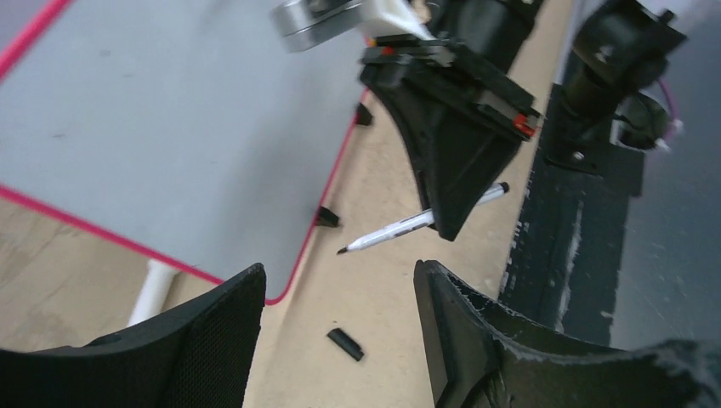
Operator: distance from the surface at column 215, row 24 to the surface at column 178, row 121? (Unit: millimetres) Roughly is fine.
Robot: About 83 mm.
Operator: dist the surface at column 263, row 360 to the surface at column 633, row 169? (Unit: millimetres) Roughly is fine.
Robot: About 473 mm.
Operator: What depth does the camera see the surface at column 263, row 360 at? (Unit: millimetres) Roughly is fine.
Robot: About 375 mm.
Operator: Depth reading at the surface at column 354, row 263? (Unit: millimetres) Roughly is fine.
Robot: About 411 mm.
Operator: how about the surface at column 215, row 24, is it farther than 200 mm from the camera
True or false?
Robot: True.
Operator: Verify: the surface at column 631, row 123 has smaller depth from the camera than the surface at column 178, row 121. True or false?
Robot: False.
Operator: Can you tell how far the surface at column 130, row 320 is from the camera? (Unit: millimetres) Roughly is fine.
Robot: About 375 mm.
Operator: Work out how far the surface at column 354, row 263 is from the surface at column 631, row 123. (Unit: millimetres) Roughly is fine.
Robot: About 380 mm.
